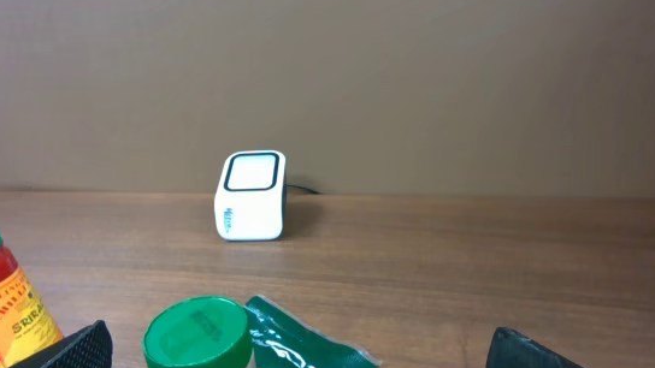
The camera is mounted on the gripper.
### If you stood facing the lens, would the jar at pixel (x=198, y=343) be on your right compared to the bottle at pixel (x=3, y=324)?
no

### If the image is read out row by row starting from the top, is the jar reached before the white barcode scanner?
no

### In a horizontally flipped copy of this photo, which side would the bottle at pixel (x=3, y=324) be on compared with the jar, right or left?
right

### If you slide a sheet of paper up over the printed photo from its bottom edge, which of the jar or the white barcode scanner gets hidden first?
the jar

